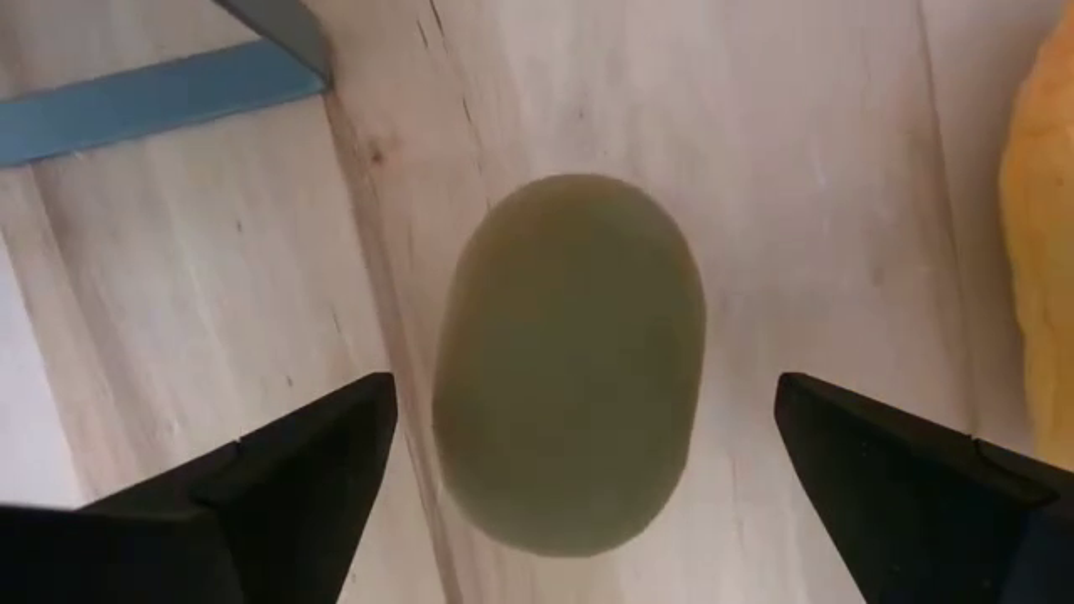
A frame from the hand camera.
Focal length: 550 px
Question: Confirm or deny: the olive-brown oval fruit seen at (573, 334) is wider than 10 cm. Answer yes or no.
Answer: no

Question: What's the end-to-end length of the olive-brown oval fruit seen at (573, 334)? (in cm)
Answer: 7.3 cm

